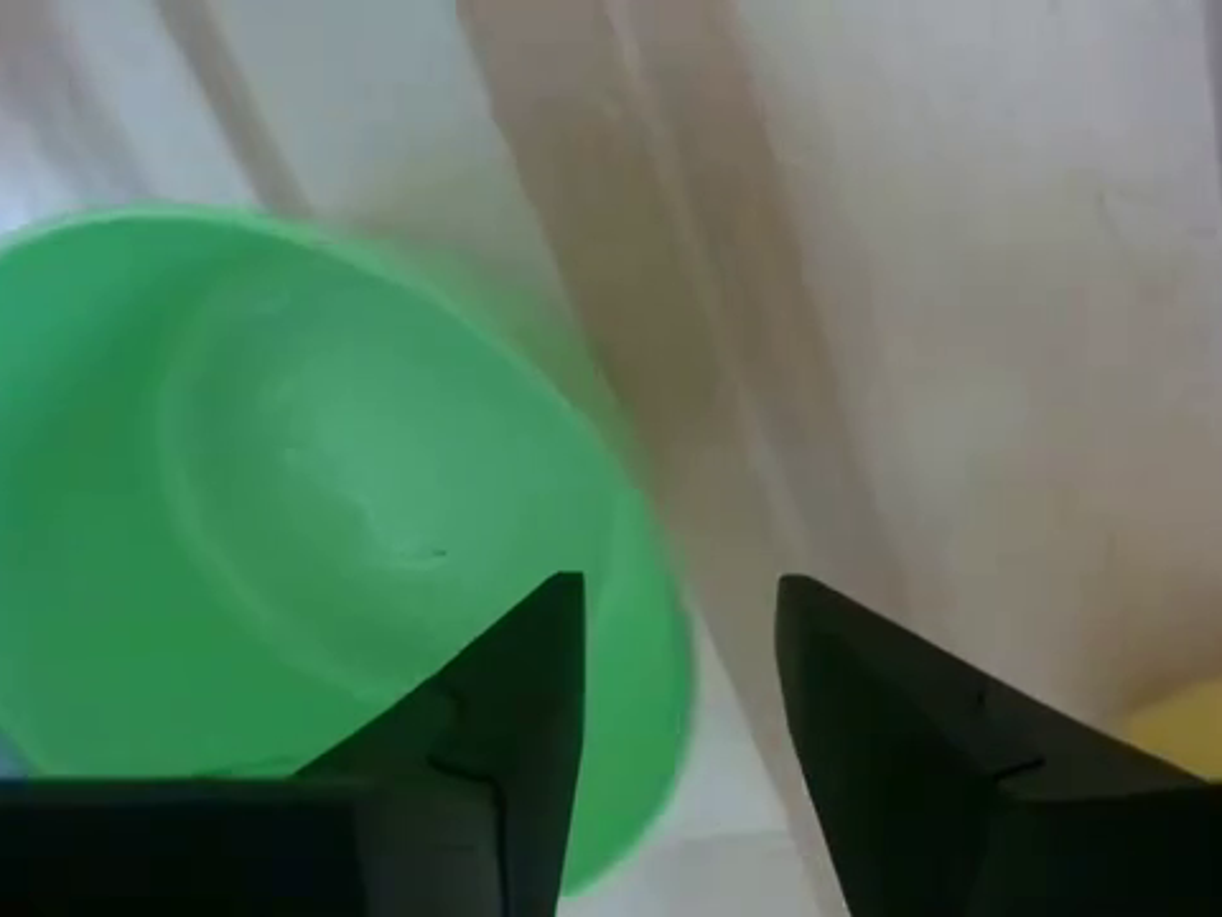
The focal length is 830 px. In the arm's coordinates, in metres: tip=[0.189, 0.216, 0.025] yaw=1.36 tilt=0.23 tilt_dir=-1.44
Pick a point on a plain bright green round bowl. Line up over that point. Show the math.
Plain bright green round bowl: at (268, 510)
Where the gripper would land: (710, 490)
Offset right in the image ≈ -0.078 m
Offset up in the image ≈ -0.008 m
Image right, in the arm's axes = (cos(yaw), sin(yaw)) = (cos(1.36), sin(1.36)) = (0.209, 0.978)
Image up, in the arm's axes = (-sin(yaw), cos(yaw)) = (-0.978, 0.209)
Move = offset right × image right + offset up × image up = -0.078 × (0.209, 0.978) + (-0.008) × (-0.978, 0.209) = (-0.008, -0.078) m
Target = tip + move = (0.189, 0.216) + (-0.008, -0.078) = (0.181, 0.138) m
Length of the move = √((-0.008)² + (-0.078)²) = 0.078 m
Already lined up (within 0.02 m)? 0.078 ≥ 0.02, so no
